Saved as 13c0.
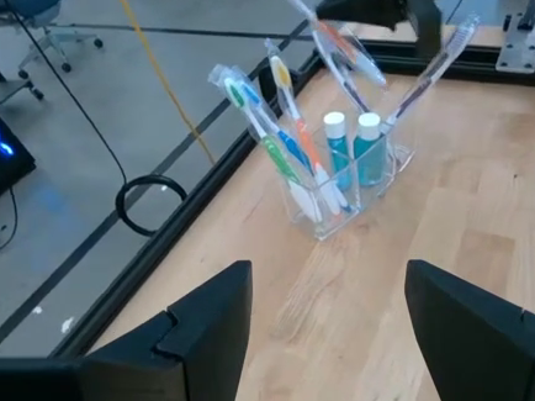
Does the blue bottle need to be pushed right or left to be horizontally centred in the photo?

left

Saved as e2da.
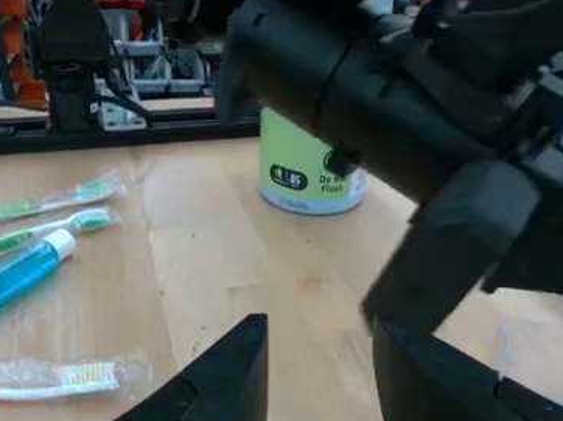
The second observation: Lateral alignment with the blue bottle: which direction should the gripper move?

left

